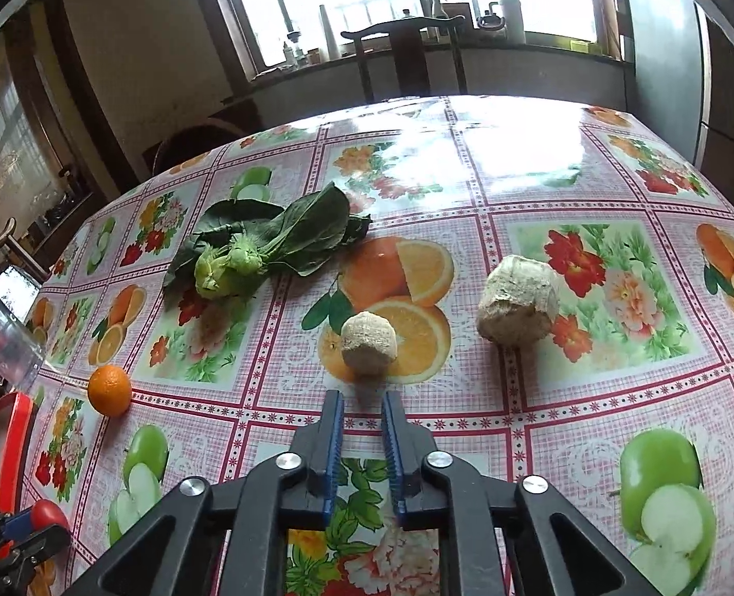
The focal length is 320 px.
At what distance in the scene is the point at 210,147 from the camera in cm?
134.4

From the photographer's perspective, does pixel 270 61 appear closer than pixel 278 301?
No

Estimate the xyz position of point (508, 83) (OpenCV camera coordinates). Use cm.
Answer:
(57.3, -87.7, 96.9)

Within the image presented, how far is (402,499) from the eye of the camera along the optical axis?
6.6 centimetres

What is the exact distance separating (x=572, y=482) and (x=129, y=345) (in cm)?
29.2

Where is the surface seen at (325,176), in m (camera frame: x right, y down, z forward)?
(-0.033, -0.101, 0.247)

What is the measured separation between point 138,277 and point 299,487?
0.287 meters

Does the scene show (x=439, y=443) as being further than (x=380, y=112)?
No

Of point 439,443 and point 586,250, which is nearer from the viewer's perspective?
point 439,443

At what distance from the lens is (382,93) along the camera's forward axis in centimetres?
107.5

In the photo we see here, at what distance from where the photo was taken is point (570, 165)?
7.25 inches

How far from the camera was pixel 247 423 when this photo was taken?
0.137 m

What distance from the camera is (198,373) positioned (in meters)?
0.164

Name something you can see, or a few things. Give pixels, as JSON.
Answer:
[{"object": "red-rimmed box", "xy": [1, 427]}]

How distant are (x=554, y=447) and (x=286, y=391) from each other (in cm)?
12.2

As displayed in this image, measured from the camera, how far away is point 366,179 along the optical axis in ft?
0.755

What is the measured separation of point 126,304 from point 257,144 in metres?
0.213

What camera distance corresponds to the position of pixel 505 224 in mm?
169
